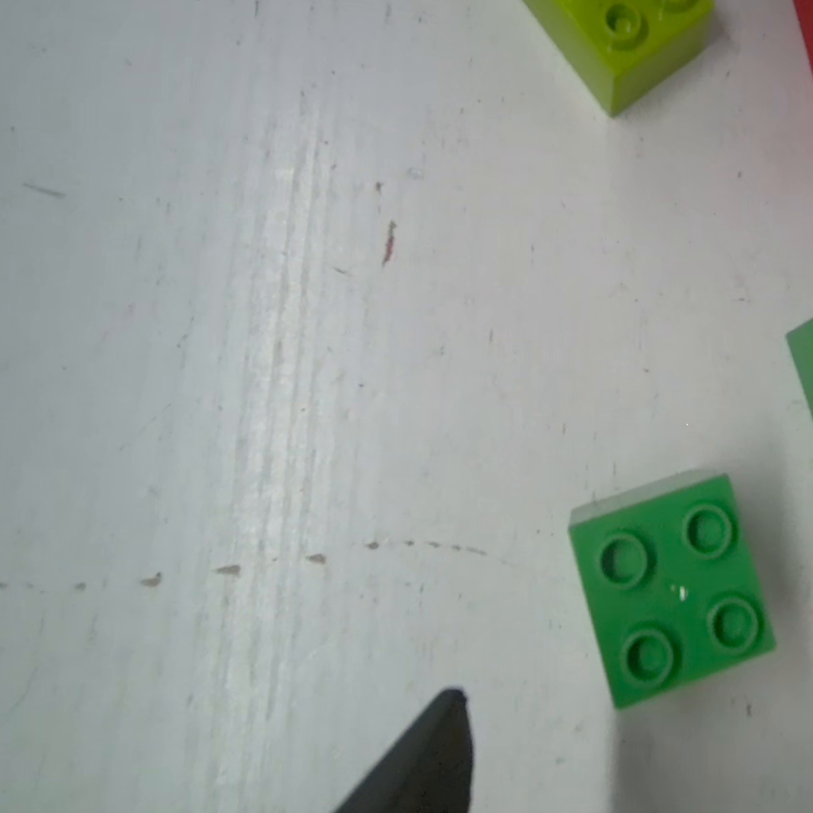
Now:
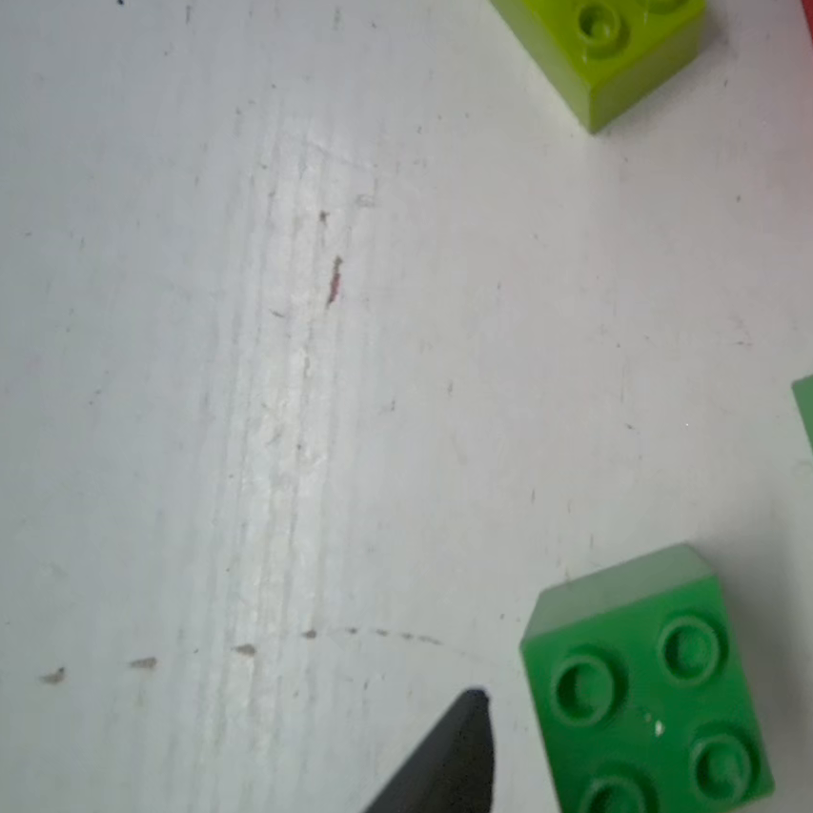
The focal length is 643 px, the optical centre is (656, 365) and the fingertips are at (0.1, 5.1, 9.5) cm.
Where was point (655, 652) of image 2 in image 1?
[680, 531]
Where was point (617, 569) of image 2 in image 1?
[637, 488]
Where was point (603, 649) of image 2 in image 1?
[637, 530]
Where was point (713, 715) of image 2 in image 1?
[726, 585]
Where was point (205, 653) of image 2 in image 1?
[282, 561]
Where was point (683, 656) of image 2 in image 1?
[702, 535]
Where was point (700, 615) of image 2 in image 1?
[715, 503]
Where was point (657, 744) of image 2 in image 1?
[681, 606]
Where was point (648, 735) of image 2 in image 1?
[674, 599]
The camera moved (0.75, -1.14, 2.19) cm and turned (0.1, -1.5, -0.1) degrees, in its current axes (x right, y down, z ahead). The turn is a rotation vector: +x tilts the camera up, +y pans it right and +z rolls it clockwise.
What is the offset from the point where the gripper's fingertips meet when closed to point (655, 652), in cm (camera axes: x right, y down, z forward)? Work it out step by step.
Match in image 1: (680, 531)
Lens distortion: small
Without the rotation = (680, 531) rotated by (-0.1, 1.5, 0.1) degrees = (697, 532)
Shift in y = 532 - 652 = -120 px
Pixels from centre = 532 - 365 = 167 px
Depth = (focal length * move down - pixels from centre * move ahead) / shift = (643 * (-1.14) - 167 * 2.19) / (-120) = (-733.02 - 365.73) / (-120) = -1098.75 / (-120) = 9.2 cm
Right of the camera ~ 0.0 cm
Down from the camera ~ 3.8 cm
Offset = (right, down, depth) - fingertips = (0.0, 3.8, 9.2) - (0.1, 5.1, 9.5) = (-0.1, -1.3, -0.3) cm
Between the fingers? maybe
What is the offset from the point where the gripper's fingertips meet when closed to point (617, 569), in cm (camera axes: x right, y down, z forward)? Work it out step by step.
Match in image 1: (637, 488)
Lens distortion: small
Without the rotation = (637, 488) rotated by (-0.1, 1.5, 0.1) degrees = (654, 489)
Shift in y = 489 - 569 = -80 px
Pixels from centre = 489 - 365 = 124 px
Depth = (focal length * move down - pixels from centre * move ahead) / shift = (643 * (-1.14) - 124 * 2.19) / (-80) = (-733.02 - 271.56) / (-80) = -1004.58 / (-80) = 12.6 cm
Right of the camera ~ -0.8 cm
Down from the camera ~ 3.7 cm
Offset = (right, down, depth) - fingertips = (-0.8, 3.7, 12.6) - (0.1, 5.1, 9.5) = (-0.9, -1.4, 3.1) cm
Between the fingers? no
